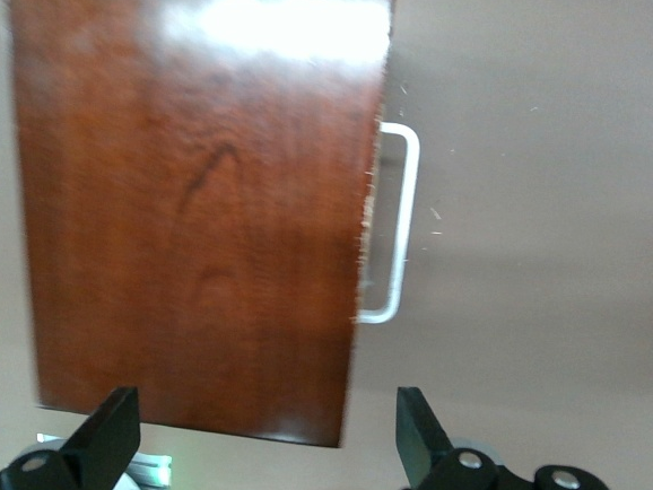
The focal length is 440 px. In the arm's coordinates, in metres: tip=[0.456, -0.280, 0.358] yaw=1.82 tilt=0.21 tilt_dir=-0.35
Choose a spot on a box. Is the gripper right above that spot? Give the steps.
Box: pixel (197, 195)
Going straight down, the gripper lands at: (305, 266)
Error right in the picture ≈ -0.075 m
Error up in the picture ≈ 0.050 m
Picture right, in the arm's axes = (cos(yaw), sin(yaw)) = (cos(1.82), sin(1.82)) = (-0.247, 0.969)
Picture up, in the arm's axes = (-sin(yaw), cos(yaw)) = (-0.969, -0.247)
Move = error right * picture right + error up * picture up = -0.075 * (-0.247, 0.969) + 0.050 * (-0.969, -0.247) = (-0.030, -0.085) m
Goal = tip + move = (0.456, -0.280) + (-0.030, -0.085) = (0.426, -0.365) m
Length of the move = sqrt((-0.030)^2 + (-0.085)^2) = 0.090 m
Lined up (within 0.02 m)? 0.090 >= 0.02, so no
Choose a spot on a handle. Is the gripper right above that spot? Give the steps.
Handle: pixel (402, 225)
Going straight down, the gripper lands at: (305, 266)
Error right in the picture ≈ 0.076 m
Error up in the picture ≈ 0.012 m
Picture right, in the arm's axes = (cos(yaw), sin(yaw)) = (cos(1.82), sin(1.82)) = (-0.247, 0.969)
Picture up, in the arm's axes = (-sin(yaw), cos(yaw)) = (-0.969, -0.247)
Move = error right * picture right + error up * picture up = 0.076 * (-0.247, 0.969) + 0.012 * (-0.969, -0.247) = (-0.030, 0.071) m
Goal = tip + move = (0.456, -0.280) + (-0.030, 0.071) = (0.426, -0.209) m
Length of the move = sqrt((-0.030)^2 + 0.071^2) = 0.077 m
Lined up (within 0.02 m)? 0.077 >= 0.02, so no
